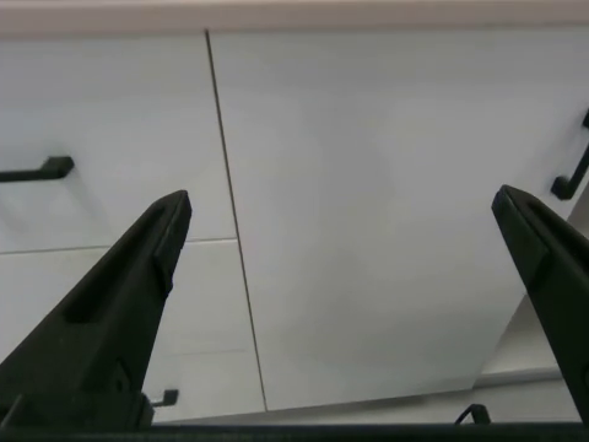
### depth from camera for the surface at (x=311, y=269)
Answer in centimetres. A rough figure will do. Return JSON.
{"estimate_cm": 48}

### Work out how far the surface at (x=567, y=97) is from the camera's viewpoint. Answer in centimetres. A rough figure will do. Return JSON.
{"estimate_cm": 36}

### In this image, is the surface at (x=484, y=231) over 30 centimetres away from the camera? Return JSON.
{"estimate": true}

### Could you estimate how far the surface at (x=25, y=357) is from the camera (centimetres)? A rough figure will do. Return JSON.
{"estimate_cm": 7}

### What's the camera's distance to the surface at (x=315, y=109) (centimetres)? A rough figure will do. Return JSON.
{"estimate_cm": 35}

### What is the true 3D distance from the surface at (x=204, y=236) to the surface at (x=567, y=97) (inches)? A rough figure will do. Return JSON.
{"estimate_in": 15}

